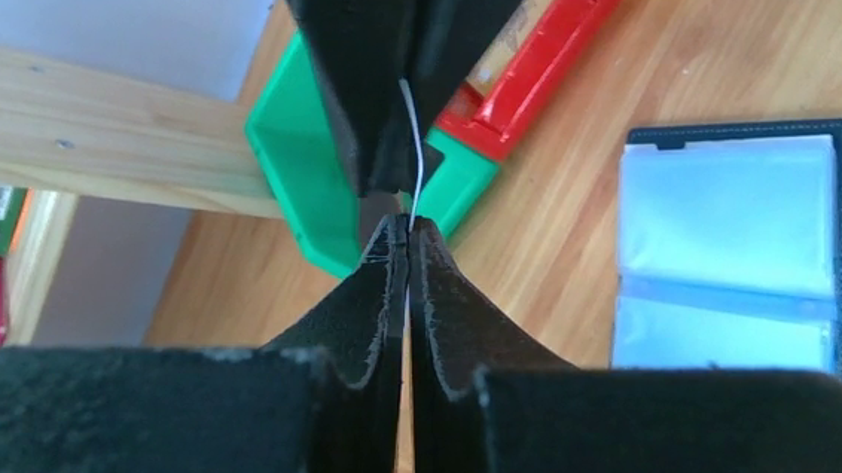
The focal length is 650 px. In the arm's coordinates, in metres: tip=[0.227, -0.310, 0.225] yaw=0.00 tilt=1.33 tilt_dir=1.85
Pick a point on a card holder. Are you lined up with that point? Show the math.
Card holder: pixel (738, 191)
Spot straight below the gripper: (750, 291)
Gap right in the picture ≈ 0.002 m
Gap up in the picture ≈ 0.044 m
Picture right, in the arm's axes = (cos(yaw), sin(yaw)) = (cos(0.00), sin(0.00)) = (1.000, 0.000)
Picture up, in the arm's axes = (-sin(yaw), cos(yaw)) = (0.000, 1.000)
Move = gap right * picture right + gap up * picture up = 0.002 * (1.000, 0.000) + 0.044 * (0.000, 1.000) = (0.002, 0.044) m
Goal = tip + move = (0.227, -0.310) + (0.002, 0.044) = (0.229, -0.266) m
Distance to move = sqrt(0.002^2 + 0.044^2) = 0.044 m
Lined up (within 0.02 m)? 0.044 >= 0.02, so no
